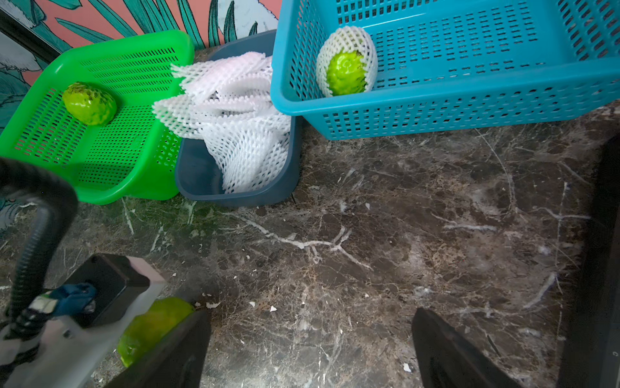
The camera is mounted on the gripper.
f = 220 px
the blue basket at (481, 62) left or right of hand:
Right
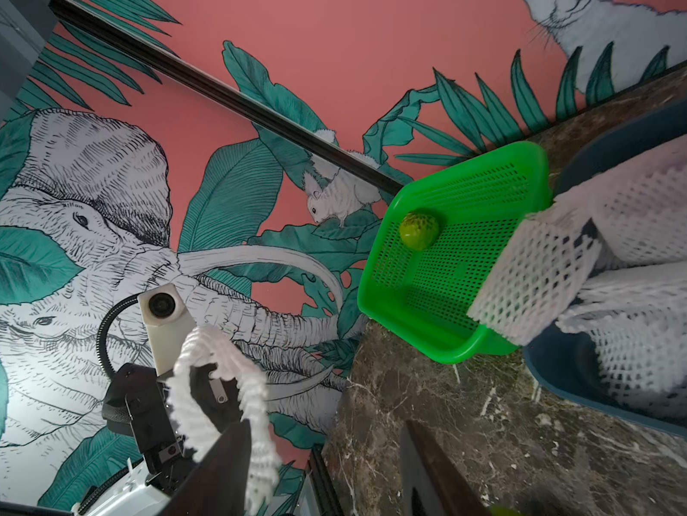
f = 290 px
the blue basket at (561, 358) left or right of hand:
Right
